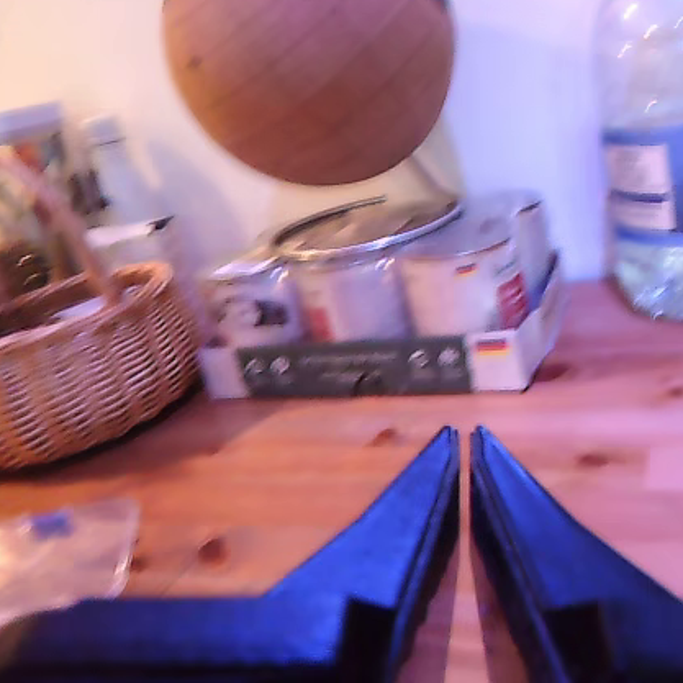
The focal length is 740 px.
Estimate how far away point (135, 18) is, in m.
0.820
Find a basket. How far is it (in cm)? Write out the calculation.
Pixel: (35, 387)
Opposite edges: (1, 148), (89, 448)
Apparent span = √((89 − 1)² + (448 − 148)²) = 313 px
Real span ≈ 26.6 cm
Depth = focal length × real span ÷ apparent span = 740 × 26.6 ÷ 313 = 62.9 cm
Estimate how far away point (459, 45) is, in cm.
73.7
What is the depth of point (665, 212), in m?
0.609
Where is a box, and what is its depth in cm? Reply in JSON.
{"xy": [497, 359], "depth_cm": 58.0}
